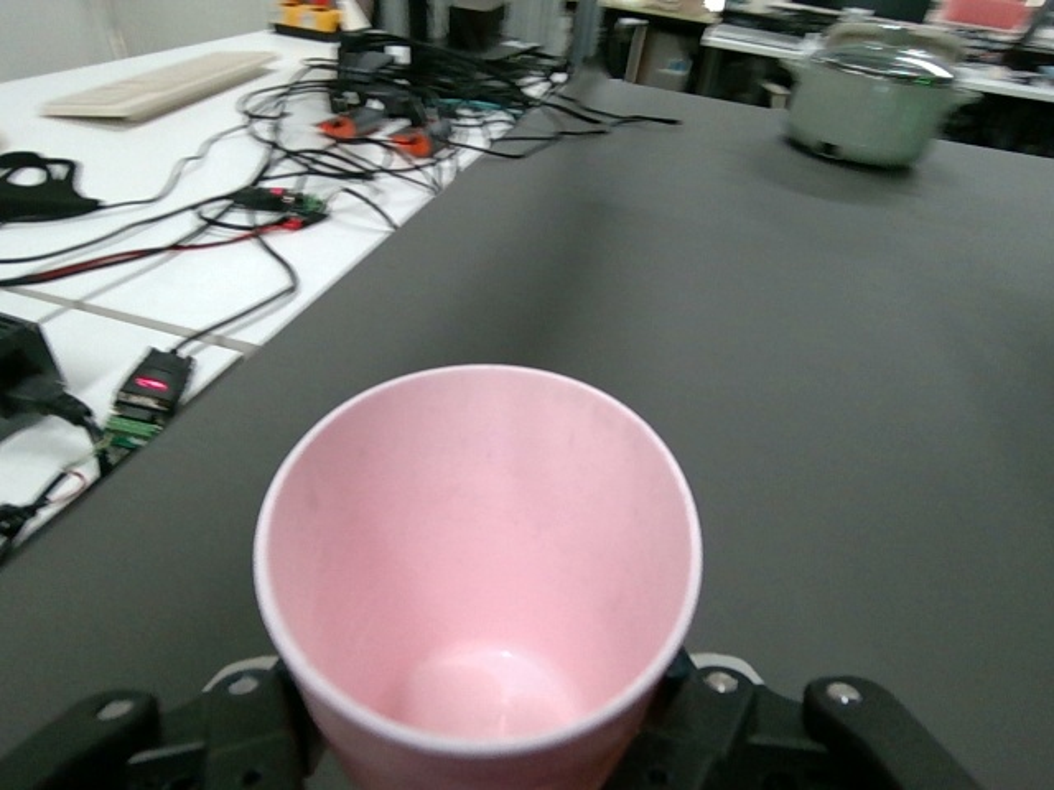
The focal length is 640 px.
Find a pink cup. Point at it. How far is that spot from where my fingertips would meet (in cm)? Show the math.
Where the fingertips would meet: pixel (492, 643), depth ≈ 16.4 cm
Pink cup: pixel (478, 562), depth ≈ 16.2 cm
Forward = object depth - fingertip depth = 16.2 - 16.4 = -0.2 cm
Right of the fingertips ≈ -0.3 cm
Down from the fingertips ≈ -2.2 cm
Straight-line distance = √(forward² + right² + down²) = √((-0.2)² + (-0.3)² + (-2.2)²) = 2.2 cm
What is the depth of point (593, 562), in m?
0.147
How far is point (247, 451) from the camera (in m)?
0.389
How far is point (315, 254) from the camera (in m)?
0.613
